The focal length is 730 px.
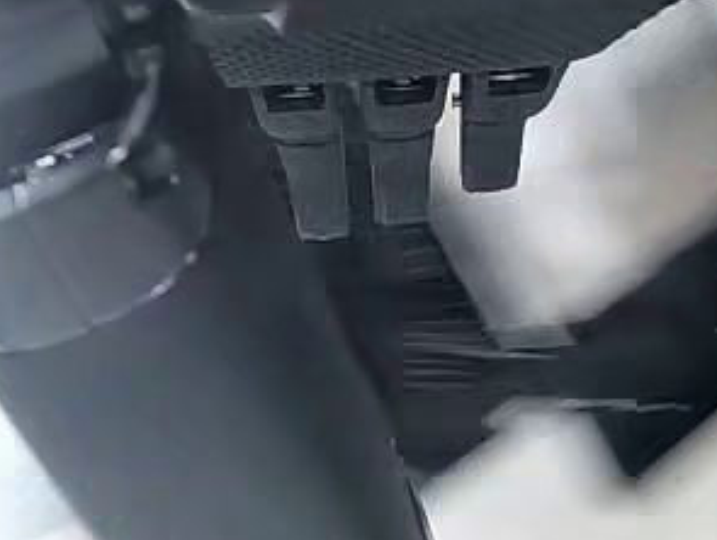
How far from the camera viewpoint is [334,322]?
0.08m

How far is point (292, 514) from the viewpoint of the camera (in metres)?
0.07

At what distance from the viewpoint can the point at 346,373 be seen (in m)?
0.08

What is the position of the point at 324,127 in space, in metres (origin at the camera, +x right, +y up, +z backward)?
(-0.006, 0.025, -0.127)

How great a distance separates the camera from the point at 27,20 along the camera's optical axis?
0.05m

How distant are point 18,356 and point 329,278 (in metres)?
0.51

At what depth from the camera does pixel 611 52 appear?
2.175 feet

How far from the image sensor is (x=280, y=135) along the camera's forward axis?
12.5cm

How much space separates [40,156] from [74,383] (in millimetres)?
19

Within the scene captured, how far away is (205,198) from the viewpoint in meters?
0.06

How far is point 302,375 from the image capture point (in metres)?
0.07

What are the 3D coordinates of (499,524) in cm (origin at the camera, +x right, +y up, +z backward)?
(11.8, -21.5, -61.5)

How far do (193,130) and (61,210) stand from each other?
0.01m

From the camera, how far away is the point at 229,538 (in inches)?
2.80

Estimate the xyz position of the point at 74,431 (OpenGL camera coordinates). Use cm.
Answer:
(-2.5, -1.4, -6.1)

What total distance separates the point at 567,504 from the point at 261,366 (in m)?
0.63
